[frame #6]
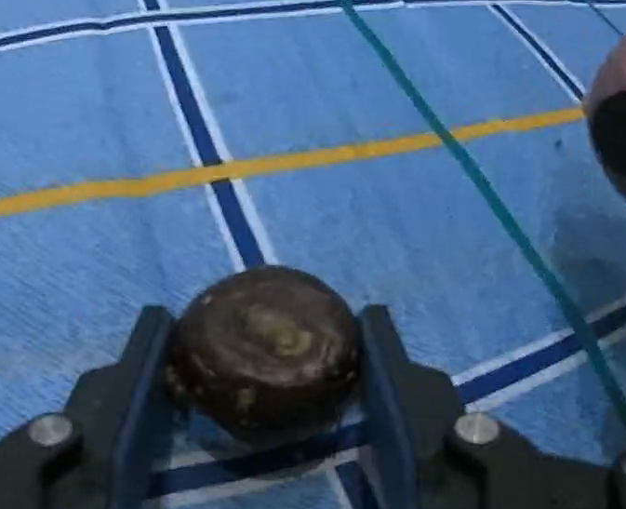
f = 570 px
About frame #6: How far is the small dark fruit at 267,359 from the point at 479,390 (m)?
0.060 m
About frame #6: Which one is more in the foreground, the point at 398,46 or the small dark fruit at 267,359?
the small dark fruit at 267,359
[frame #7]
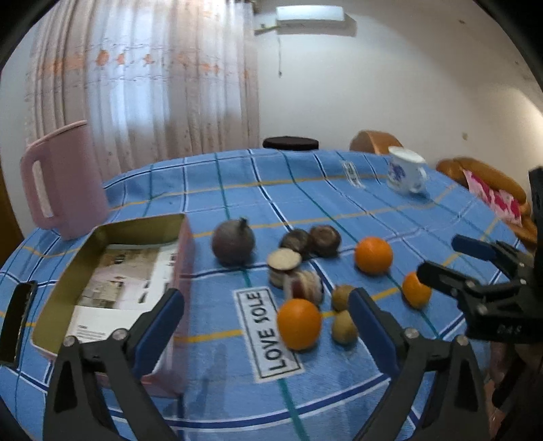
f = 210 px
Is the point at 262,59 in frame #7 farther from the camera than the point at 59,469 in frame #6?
yes
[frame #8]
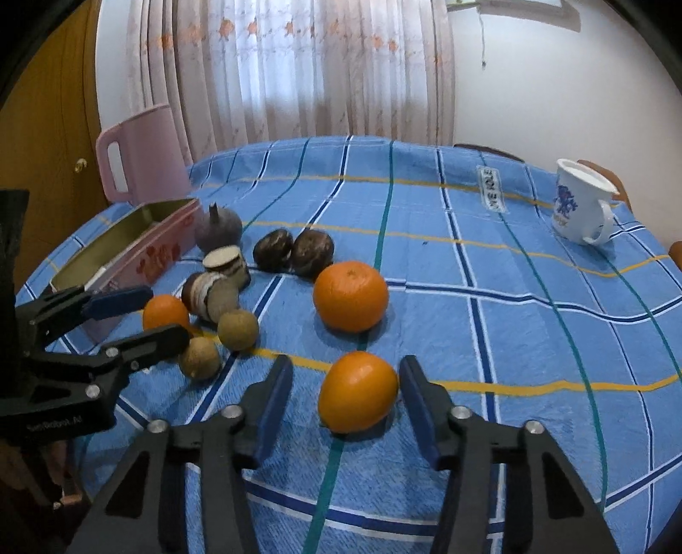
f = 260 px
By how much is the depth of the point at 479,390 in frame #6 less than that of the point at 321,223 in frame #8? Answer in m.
0.140 m
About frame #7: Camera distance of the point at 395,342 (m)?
0.060 m
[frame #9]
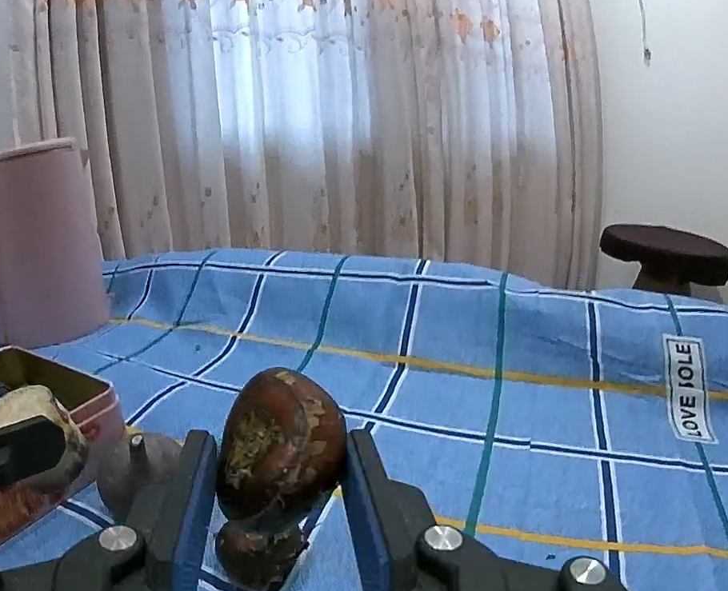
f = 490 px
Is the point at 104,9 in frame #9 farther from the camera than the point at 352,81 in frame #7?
no
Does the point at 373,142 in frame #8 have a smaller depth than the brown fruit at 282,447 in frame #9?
no
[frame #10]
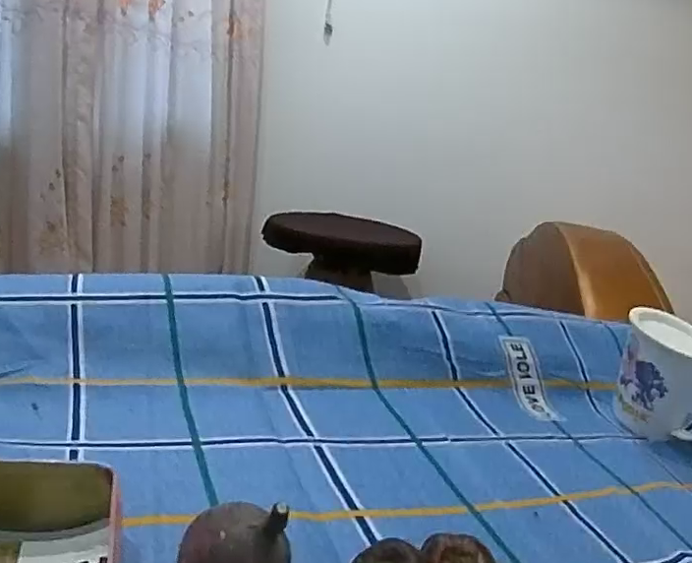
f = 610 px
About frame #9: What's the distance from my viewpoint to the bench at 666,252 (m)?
1.640 m
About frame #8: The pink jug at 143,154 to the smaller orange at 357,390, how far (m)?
0.542 m
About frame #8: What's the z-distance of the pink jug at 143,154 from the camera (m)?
0.333 m
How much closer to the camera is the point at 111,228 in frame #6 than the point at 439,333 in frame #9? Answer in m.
0.253 m
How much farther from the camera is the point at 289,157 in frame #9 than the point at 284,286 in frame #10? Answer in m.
0.783 m
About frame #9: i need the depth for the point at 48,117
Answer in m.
0.841 m
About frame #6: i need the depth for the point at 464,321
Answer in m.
0.145 m
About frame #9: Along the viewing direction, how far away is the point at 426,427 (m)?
0.307 m
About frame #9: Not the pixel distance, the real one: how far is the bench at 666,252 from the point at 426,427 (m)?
1.776 m
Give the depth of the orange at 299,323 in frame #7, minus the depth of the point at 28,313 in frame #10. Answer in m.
-0.287 m
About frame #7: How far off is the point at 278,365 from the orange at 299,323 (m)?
0.039 m
